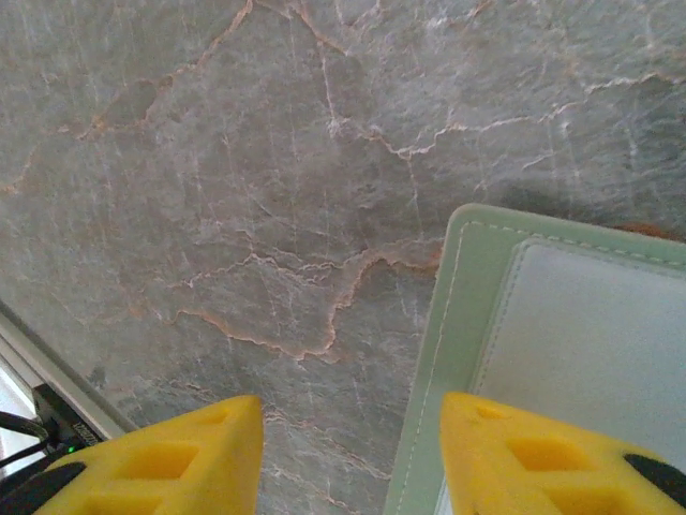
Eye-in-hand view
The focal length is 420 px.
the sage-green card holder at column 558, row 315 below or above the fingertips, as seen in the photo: above
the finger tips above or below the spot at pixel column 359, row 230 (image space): below
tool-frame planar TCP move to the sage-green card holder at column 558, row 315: 0.047 metres to the right / 0.020 metres up
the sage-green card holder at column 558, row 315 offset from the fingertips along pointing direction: 0.009 metres
